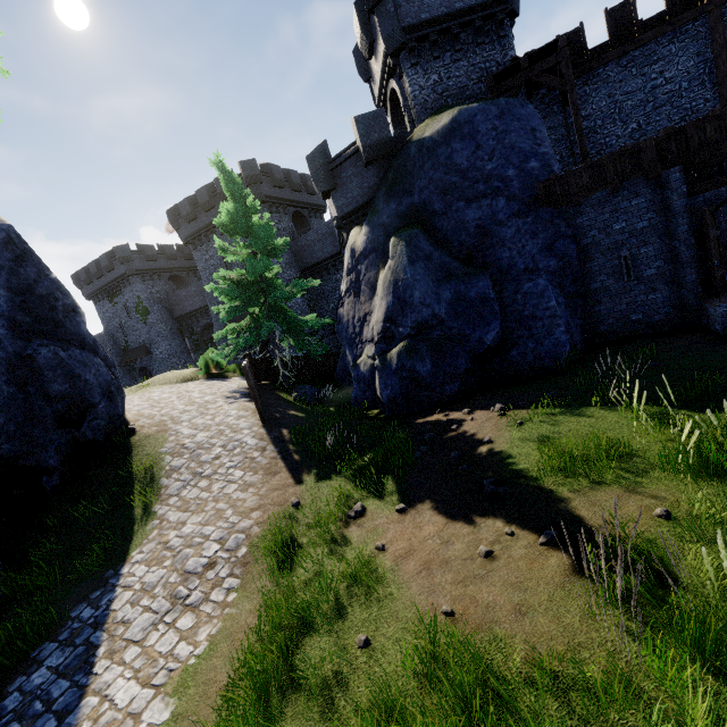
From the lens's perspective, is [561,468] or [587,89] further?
[587,89]

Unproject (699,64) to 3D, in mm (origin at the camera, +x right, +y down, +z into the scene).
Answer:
(13455, -11998, 14570)

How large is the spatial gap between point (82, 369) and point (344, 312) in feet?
31.4

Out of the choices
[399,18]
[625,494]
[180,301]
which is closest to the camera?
[625,494]

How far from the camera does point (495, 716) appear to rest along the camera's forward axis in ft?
10.7

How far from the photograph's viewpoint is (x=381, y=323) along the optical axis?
519 inches

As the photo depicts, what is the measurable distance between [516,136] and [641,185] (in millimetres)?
4367

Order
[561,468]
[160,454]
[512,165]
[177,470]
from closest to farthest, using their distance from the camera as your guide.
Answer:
[561,468] < [177,470] < [160,454] < [512,165]

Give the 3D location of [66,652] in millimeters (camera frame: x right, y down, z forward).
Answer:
(-4670, 4545, 5715)

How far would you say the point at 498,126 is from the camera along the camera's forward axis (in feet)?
42.5

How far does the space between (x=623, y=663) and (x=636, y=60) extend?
21.6 metres

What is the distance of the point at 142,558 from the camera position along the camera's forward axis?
7391 mm

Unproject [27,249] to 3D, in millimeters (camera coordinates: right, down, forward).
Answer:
(-8737, -2971, 9461)

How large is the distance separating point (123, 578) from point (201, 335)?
39100mm

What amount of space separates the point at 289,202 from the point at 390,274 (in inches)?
955

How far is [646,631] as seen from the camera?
11.1 feet

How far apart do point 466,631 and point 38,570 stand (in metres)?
9.08

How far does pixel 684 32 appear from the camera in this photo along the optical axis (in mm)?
14516

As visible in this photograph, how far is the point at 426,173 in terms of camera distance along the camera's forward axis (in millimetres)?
14195

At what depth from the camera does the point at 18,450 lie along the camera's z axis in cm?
897

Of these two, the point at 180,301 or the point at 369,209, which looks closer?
the point at 369,209

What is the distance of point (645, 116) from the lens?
1567 cm

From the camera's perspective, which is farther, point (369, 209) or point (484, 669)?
point (369, 209)
